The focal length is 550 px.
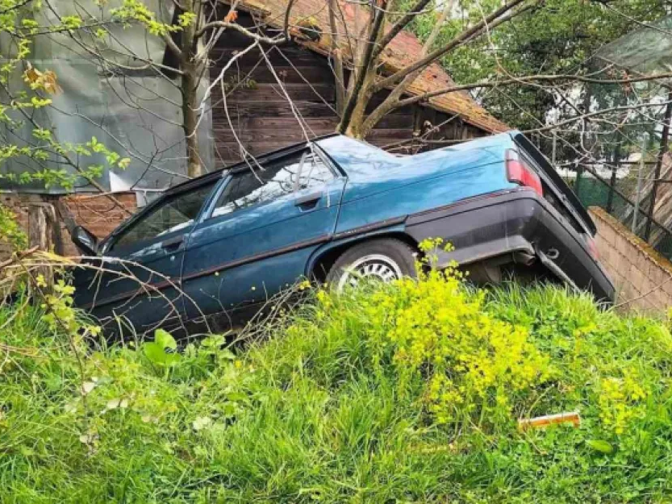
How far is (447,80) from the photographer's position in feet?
35.3

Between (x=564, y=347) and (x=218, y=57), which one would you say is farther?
(x=218, y=57)

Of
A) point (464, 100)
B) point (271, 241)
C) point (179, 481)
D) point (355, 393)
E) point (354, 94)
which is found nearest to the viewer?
point (179, 481)

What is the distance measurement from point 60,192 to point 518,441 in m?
6.83

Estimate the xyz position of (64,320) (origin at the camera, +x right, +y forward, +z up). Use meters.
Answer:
(-1.24, 2.51, -0.31)

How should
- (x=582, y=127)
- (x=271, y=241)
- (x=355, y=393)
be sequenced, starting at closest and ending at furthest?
(x=355, y=393)
(x=271, y=241)
(x=582, y=127)

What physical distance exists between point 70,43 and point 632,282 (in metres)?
8.02

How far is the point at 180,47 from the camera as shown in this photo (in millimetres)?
6581

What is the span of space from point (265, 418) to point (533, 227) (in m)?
2.11

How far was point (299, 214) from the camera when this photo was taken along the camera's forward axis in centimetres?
409

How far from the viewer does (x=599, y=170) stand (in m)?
9.55

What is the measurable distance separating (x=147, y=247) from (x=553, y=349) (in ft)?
11.0

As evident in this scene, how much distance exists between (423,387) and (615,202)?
7671 millimetres

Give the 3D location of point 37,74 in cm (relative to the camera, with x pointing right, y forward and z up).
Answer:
(-253, 467, 151)

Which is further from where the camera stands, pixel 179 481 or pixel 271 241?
pixel 271 241

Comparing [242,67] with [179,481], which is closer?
[179,481]

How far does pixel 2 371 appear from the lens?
2.80 metres

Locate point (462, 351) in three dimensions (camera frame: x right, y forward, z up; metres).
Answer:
(0.63, 2.77, -0.50)

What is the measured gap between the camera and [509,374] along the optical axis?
8.80ft

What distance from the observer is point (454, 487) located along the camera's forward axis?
2.49m

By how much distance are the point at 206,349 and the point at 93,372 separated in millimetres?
757

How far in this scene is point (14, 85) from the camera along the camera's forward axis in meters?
7.11

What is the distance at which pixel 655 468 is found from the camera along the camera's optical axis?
2.48m
